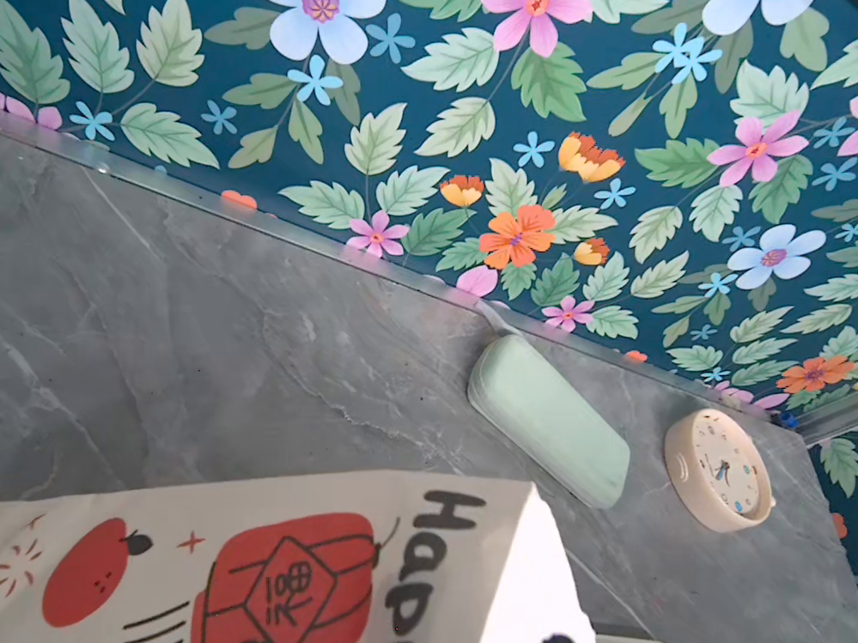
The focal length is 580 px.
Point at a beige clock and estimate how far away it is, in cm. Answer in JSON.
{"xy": [721, 481], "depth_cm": 62.3}
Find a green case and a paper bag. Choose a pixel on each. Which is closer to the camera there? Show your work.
Green case: pixel (520, 391), depth ≈ 51.1 cm
Paper bag: pixel (74, 613), depth ≈ 20.5 cm
Comparison: 20.5 < 51.1
Answer: paper bag
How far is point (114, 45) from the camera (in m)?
0.415
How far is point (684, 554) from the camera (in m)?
0.587
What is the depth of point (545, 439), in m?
0.510
